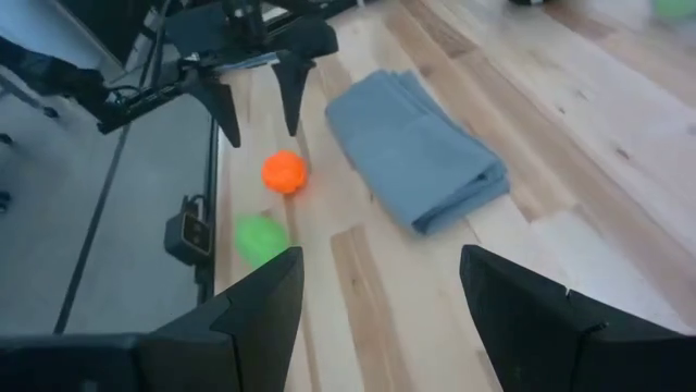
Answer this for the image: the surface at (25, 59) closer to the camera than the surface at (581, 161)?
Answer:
no
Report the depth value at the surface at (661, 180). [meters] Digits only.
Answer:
0.286
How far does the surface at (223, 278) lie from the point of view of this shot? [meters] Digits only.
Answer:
0.392
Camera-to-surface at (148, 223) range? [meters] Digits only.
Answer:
1.967
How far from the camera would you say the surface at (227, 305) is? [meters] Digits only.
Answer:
0.068
